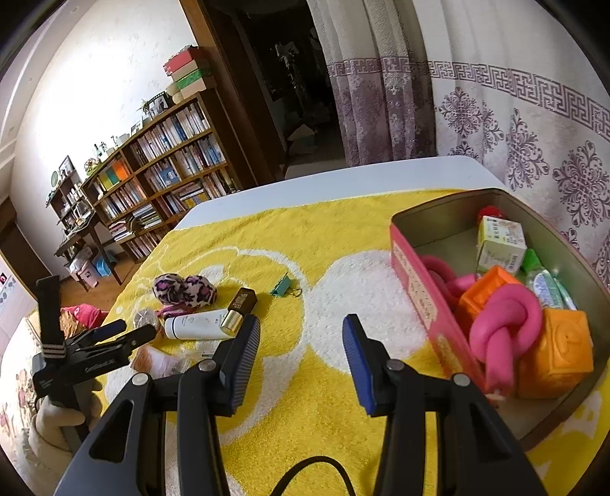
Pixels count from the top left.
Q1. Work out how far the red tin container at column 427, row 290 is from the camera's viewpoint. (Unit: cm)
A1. Approximately 16.0 centimeters.

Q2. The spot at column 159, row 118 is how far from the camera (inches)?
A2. Approximately 44.0 inches.

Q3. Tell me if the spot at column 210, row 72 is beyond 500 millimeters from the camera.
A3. Yes.

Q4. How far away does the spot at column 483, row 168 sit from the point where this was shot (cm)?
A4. Approximately 35.4 centimeters.

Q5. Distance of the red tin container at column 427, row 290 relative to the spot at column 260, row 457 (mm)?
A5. Approximately 189 millimeters.

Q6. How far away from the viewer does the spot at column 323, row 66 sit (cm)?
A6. Approximately 271.7 centimeters.

